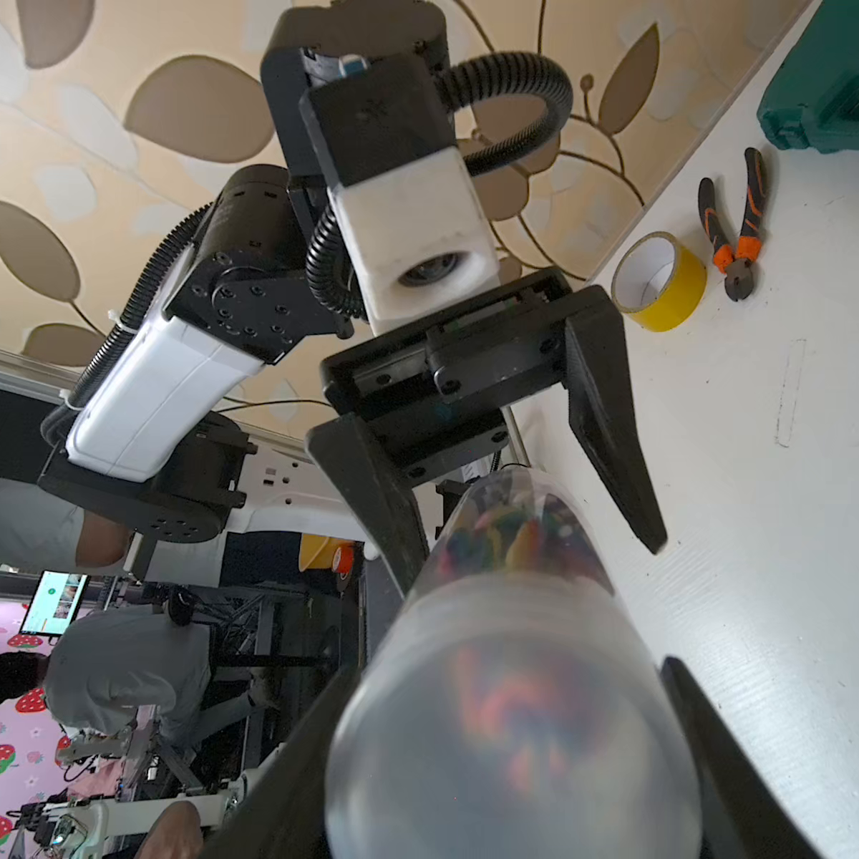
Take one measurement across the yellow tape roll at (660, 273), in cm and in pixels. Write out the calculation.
Real size ≈ 10.0 cm
Edges: (624, 256), (694, 309)
Size in the image = √((694 - 624)² + (309 - 256)²) = 88 px
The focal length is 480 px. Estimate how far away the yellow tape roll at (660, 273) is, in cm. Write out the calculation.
Depth = focal length · real size / size in the image = 480 · 10.0 / 88 = 54.5 cm
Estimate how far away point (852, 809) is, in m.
0.301
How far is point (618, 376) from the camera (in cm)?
16.3
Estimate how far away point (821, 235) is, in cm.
41.8
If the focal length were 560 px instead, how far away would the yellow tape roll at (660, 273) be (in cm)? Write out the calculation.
Depth = focal length · real size / size in the image = 560 · 10.0 / 88 = 63.6 cm
